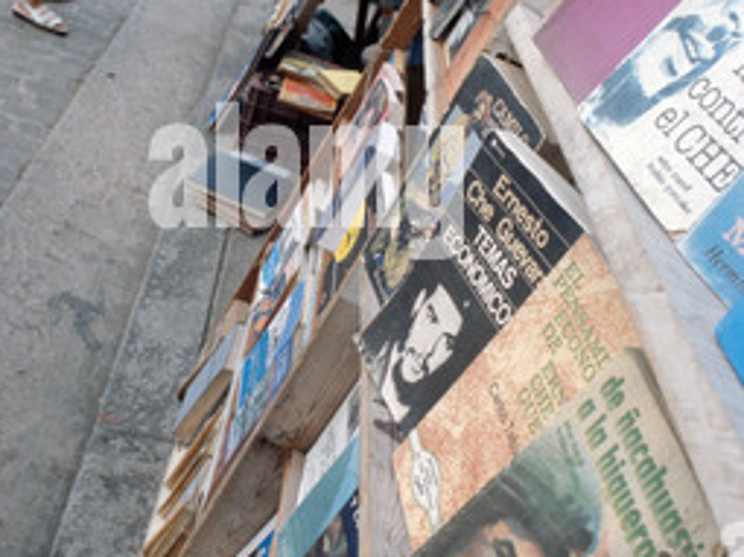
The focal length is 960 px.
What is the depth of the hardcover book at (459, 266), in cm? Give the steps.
Opposite edges: (561, 176), (375, 390)
Real size ≈ 33.2 cm
Size in pixels = √((561 − 375)² + (390 − 176)²) = 284 px
Depth = focal length × real size / size in pixels = 960 × 33.2 / 284 = 112.2 cm
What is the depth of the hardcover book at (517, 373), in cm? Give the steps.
Opposite edges: (617, 284), (405, 526)
Real size ≈ 33.4 cm
Size in pixels = √((617 − 405)² + (526 − 284)²) = 322 px
Depth = focal length × real size / size in pixels = 960 × 33.4 / 322 = 99.6 cm
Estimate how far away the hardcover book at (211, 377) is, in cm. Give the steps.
Opposite edges: (241, 330), (175, 442)
Real size ≈ 38.6 cm
Size in pixels = √((241 − 175)² + (442 − 330)²) = 130 px
Depth = focal length × real size / size in pixels = 960 × 38.6 / 130 = 285.0 cm
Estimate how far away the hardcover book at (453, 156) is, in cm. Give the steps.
Opposite edges: (364, 258), (536, 102)
Real size ≈ 34.1 cm
Size in pixels = √((536 − 364)² + (258 − 102)²) = 232 px
Depth = focal length × real size / size in pixels = 960 × 34.1 / 232 = 141.1 cm
